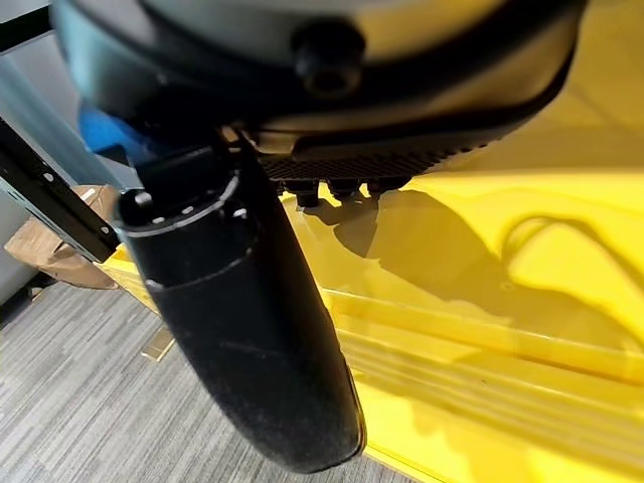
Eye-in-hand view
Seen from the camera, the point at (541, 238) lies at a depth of 138mm.
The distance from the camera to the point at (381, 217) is 174mm.
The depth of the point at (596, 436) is 111mm.
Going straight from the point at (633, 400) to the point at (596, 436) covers 20mm.
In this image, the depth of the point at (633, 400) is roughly 103mm.
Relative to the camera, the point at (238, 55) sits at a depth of 46mm.
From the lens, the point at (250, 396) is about 70mm away.
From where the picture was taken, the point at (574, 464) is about 122mm away.
